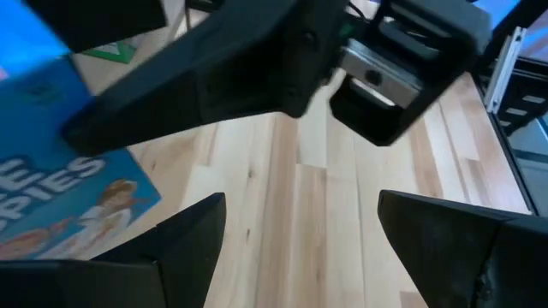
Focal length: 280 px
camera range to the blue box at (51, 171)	7 cm
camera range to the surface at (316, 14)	8 cm
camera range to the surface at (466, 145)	47 cm
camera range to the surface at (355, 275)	32 cm
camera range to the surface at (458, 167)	44 cm
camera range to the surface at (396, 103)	10 cm
